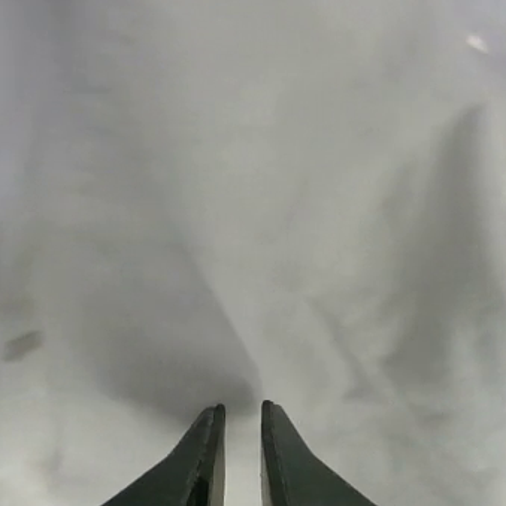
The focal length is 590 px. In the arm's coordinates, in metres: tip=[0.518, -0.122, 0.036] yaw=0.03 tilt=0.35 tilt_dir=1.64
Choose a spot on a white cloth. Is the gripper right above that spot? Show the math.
White cloth: at (70, 214)
Going straight down, the gripper lands at: (242, 376)
Offset right in the image: about -0.040 m
Offset up in the image: about 0.048 m
Image right, in the arm's axes = (cos(yaw), sin(yaw)) = (cos(0.03), sin(0.03)) = (1.000, 0.030)
Image up, in the arm's axes = (-sin(yaw), cos(yaw)) = (-0.030, 1.000)
Move = offset right * image right + offset up * image up = -0.040 * (1.000, 0.030) + 0.048 * (-0.030, 1.000) = (-0.041, 0.047) m
New position = tip + move = (0.518, -0.122) + (-0.041, 0.047) = (0.477, -0.075) m
Length of the move = sqrt((-0.041)^2 + 0.047^2) = 0.062 m
Lined up (within 0.02 m)? 0.062 >= 0.02, so no
